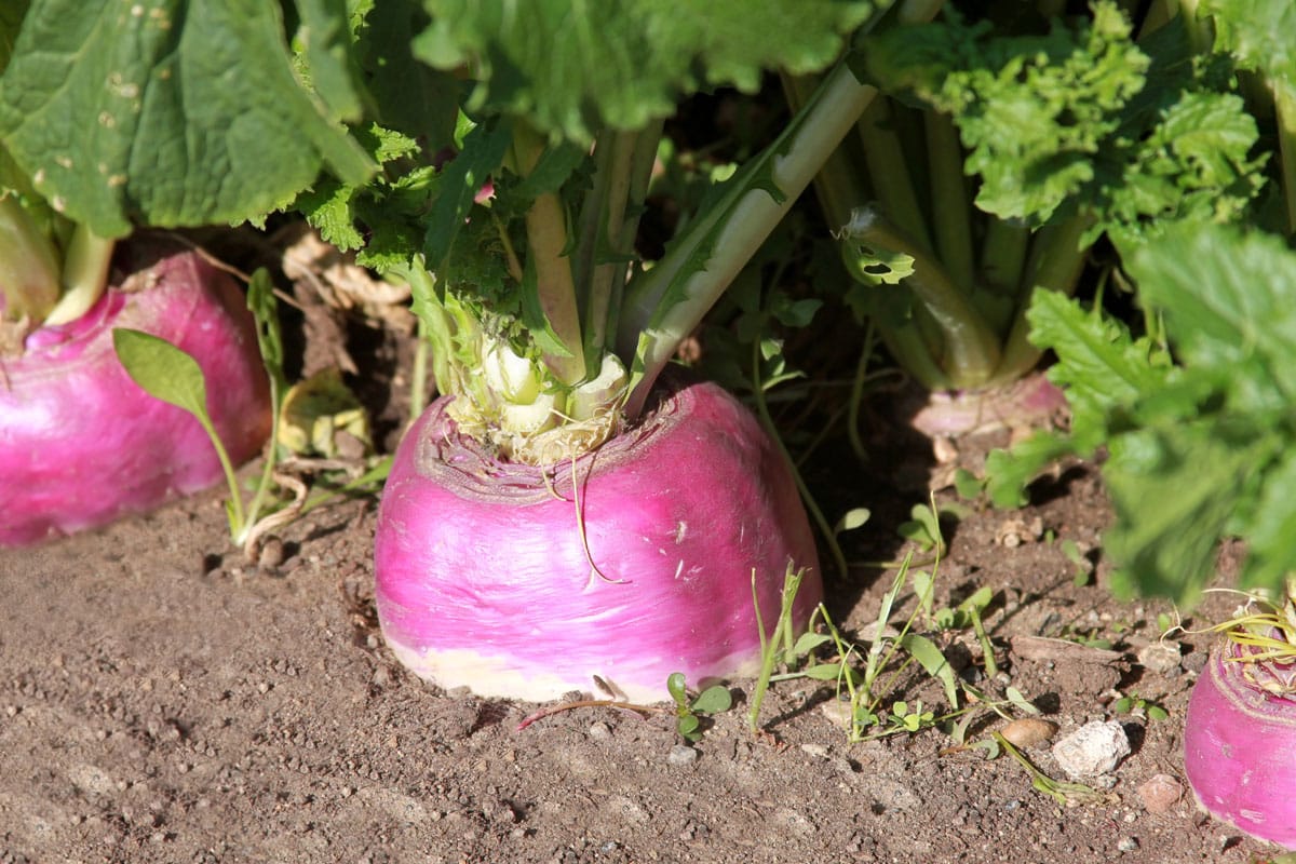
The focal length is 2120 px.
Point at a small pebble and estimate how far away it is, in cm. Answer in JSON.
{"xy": [1093, 748], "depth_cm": 52.7}
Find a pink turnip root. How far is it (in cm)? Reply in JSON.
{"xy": [592, 566], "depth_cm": 53.9}
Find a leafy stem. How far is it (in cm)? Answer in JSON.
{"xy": [731, 232], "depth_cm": 54.1}
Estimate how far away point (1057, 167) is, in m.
0.459
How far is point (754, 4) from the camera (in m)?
0.445
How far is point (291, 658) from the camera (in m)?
0.583
